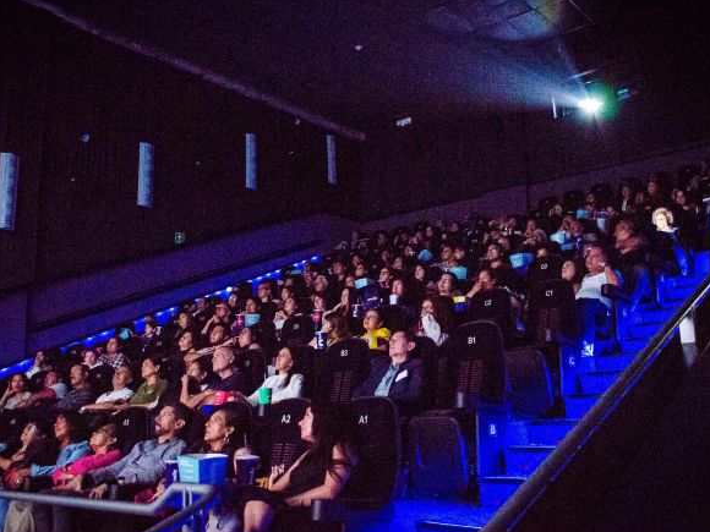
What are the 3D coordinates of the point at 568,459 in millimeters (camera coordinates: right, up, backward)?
(588, -533, -1838)

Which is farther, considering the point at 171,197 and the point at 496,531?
the point at 171,197

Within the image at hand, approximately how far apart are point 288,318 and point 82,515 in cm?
260

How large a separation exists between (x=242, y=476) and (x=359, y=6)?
617cm

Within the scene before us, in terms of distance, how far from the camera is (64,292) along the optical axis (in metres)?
7.70

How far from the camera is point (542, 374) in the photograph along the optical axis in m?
3.48

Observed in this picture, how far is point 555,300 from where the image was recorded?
12.9ft

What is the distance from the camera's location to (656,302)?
15.3 ft

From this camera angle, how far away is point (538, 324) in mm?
3950

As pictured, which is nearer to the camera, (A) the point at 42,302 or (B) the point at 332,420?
(B) the point at 332,420

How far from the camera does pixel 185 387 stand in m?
4.61

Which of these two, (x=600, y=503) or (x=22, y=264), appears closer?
(x=600, y=503)

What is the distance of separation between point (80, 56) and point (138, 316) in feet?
10.7

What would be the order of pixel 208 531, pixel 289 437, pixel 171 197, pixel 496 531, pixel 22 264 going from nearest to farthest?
pixel 496 531, pixel 208 531, pixel 289 437, pixel 22 264, pixel 171 197

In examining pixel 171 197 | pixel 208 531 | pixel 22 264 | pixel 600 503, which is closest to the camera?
pixel 600 503

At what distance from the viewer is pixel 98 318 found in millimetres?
8001

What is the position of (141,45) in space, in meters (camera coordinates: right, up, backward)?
(-2.78, 2.87, -8.71)

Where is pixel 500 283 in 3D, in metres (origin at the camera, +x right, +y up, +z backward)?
(1.14, -0.13, -5.24)

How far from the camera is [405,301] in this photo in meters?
5.50

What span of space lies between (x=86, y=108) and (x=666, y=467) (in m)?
7.79

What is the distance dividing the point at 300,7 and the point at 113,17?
7.63 ft

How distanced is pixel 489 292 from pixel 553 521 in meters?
2.65

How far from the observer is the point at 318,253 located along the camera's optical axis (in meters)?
10.9
